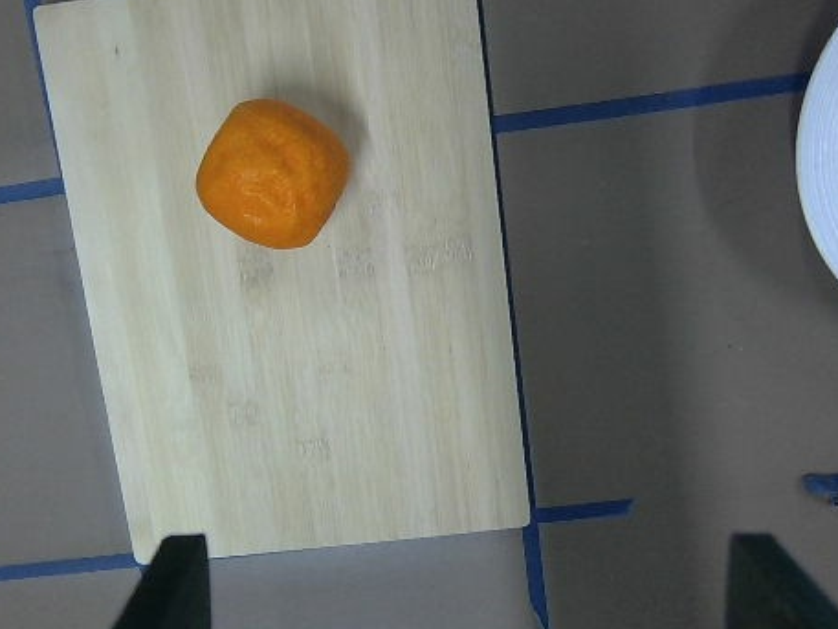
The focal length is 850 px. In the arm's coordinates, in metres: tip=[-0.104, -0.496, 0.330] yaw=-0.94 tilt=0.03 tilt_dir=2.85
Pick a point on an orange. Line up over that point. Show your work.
Orange: pixel (274, 169)
Where the gripper would land: (437, 276)
Offset right in the image ≈ -0.078 m
Offset up in the image ≈ 0.063 m
Image right, in the arm's axes = (cos(yaw), sin(yaw)) = (cos(-0.94), sin(-0.94)) = (0.590, -0.808)
Image up, in the arm's axes = (-sin(yaw), cos(yaw)) = (0.808, 0.590)
Move = offset right × image right + offset up × image up = -0.078 × (0.590, -0.808) + 0.063 × (0.808, 0.590) = (0.005, 0.100) m
New position = tip + move = (-0.104, -0.496) + (0.005, 0.100) = (-0.099, -0.396) m
Distance to move = √(0.005² + 0.100²) = 0.100 m
Lined up to begin with (within 0.02 m)? 0.100 ≥ 0.02, so no
